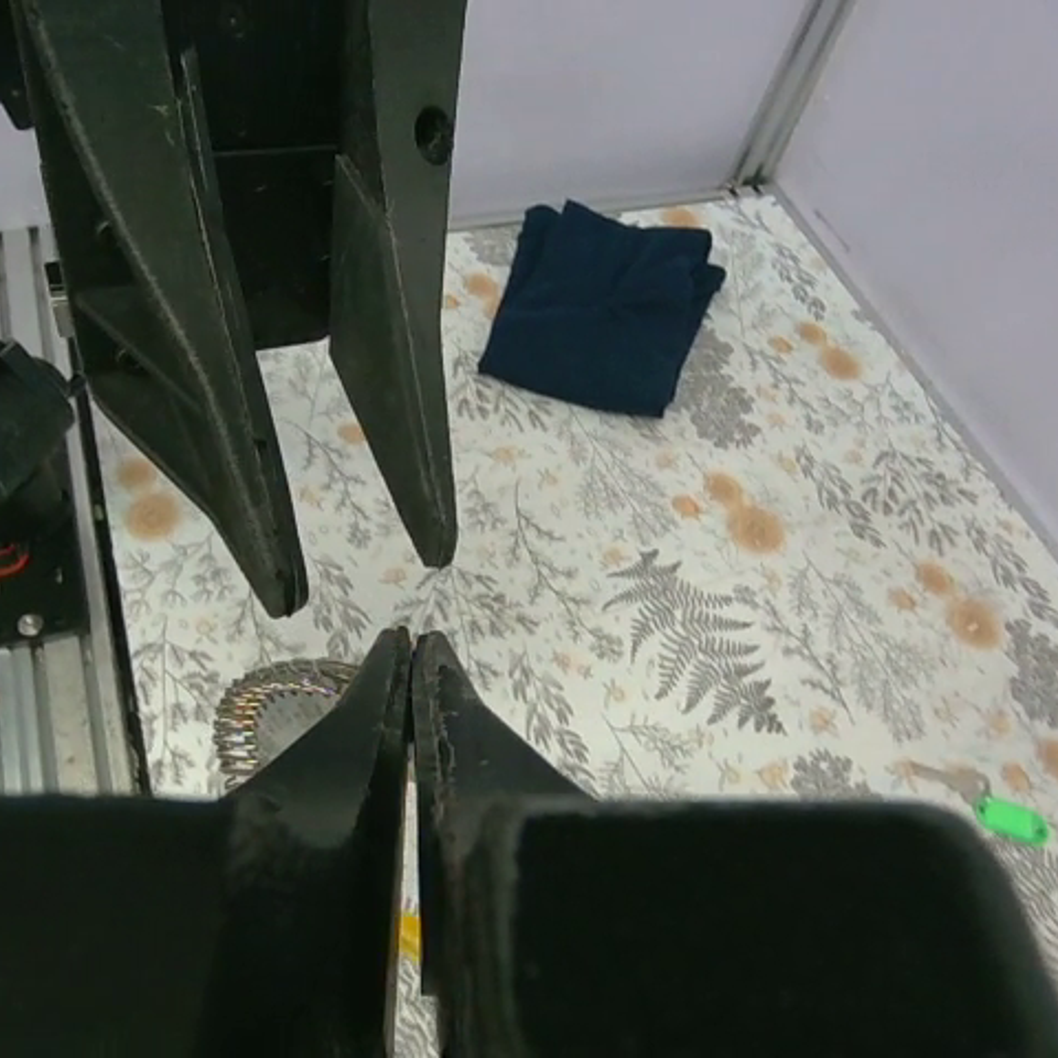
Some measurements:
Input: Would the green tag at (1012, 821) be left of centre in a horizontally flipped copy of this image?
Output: Yes
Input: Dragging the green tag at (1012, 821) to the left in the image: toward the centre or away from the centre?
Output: Toward the centre
